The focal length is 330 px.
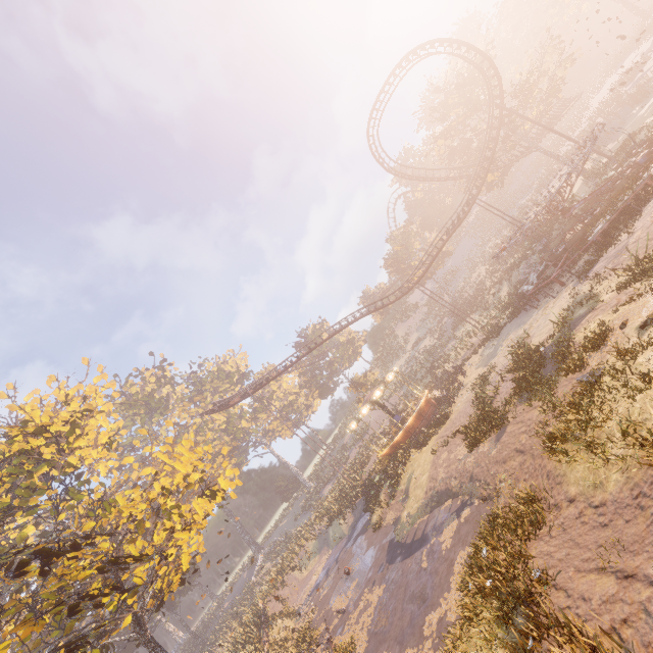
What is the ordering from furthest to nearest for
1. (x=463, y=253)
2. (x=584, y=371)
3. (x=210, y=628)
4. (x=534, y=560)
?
1. (x=463, y=253)
2. (x=210, y=628)
3. (x=584, y=371)
4. (x=534, y=560)

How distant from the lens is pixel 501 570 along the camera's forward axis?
7426 millimetres

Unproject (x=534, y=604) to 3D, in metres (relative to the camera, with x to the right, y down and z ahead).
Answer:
(3.99, 5.35, 6.28)

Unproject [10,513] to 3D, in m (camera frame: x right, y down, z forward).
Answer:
(-13.87, 8.23, 14.34)

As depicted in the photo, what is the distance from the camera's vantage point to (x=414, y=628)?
10.6 meters

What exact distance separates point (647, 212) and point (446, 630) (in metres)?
19.0

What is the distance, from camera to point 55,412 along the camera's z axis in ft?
53.8

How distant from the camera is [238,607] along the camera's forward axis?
46219 millimetres

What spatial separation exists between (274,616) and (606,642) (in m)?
28.4

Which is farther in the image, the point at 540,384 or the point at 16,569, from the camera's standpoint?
the point at 540,384

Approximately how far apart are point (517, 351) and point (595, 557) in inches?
504

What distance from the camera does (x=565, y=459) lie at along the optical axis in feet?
27.5

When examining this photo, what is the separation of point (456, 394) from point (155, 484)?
65.5 feet

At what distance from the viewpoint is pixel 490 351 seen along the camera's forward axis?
84.3 feet

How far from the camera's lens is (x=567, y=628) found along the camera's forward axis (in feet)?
17.6

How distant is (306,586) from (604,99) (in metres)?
73.5

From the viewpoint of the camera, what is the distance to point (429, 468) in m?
18.9

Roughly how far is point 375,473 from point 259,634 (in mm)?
14807

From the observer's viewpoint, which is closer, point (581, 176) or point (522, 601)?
point (522, 601)

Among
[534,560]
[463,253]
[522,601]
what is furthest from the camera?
[463,253]

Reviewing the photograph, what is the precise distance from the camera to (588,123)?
149 ft

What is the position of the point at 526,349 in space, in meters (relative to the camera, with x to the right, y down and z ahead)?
(10.27, 1.18, 16.72)

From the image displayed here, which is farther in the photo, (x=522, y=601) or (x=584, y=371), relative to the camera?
(x=584, y=371)
